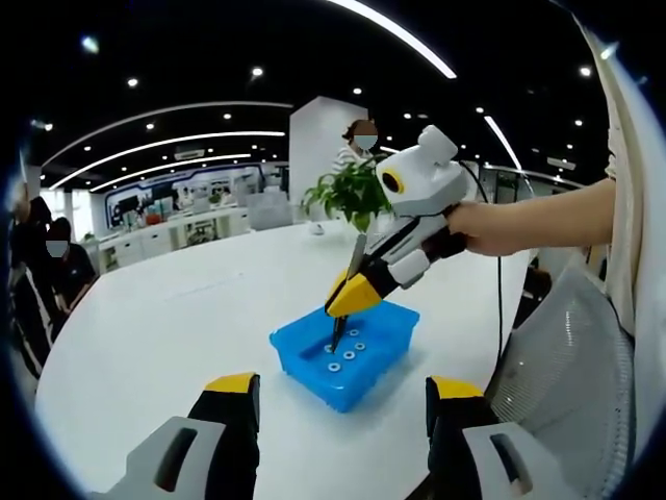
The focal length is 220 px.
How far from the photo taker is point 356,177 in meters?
0.686

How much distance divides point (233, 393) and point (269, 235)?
100.3 centimetres

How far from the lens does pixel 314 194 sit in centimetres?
76.5

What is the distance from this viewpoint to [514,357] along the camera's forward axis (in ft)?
0.813

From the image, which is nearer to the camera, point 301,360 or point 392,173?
point 392,173

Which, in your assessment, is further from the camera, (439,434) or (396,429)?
(396,429)

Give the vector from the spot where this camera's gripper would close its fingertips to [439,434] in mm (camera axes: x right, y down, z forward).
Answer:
(33, 6, -53)

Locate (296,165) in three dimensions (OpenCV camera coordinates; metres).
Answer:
(-0.781, -1.645, 3.104)

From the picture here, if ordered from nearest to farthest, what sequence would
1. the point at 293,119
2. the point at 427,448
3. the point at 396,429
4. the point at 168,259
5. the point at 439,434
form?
the point at 439,434
the point at 427,448
the point at 396,429
the point at 168,259
the point at 293,119

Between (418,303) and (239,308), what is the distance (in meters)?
0.359

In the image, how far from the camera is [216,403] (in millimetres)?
67

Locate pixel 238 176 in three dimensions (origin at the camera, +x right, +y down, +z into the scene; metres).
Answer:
(-2.586, -2.260, 4.511)

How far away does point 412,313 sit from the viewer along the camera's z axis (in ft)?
0.961

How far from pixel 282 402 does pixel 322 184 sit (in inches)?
29.09

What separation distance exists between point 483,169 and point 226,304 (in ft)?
19.249

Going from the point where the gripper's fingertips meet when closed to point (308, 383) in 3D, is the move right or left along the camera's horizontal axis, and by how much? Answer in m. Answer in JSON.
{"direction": "left", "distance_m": 0.045}

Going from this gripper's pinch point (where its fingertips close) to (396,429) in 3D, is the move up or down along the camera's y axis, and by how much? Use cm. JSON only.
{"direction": "down", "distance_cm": 10.6}

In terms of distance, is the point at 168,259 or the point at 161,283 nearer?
the point at 161,283

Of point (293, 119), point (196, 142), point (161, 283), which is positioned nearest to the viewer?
point (161, 283)

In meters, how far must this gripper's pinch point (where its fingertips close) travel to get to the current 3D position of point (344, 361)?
0.171

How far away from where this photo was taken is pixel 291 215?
8.085 feet

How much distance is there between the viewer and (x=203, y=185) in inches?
162.86

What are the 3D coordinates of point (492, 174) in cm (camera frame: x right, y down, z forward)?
(356.4, -232.2, 409.3)

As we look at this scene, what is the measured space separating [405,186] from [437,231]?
2.01 inches

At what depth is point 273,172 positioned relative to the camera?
15.538 feet

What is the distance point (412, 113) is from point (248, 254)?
3.905m

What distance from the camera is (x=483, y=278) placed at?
1.736ft
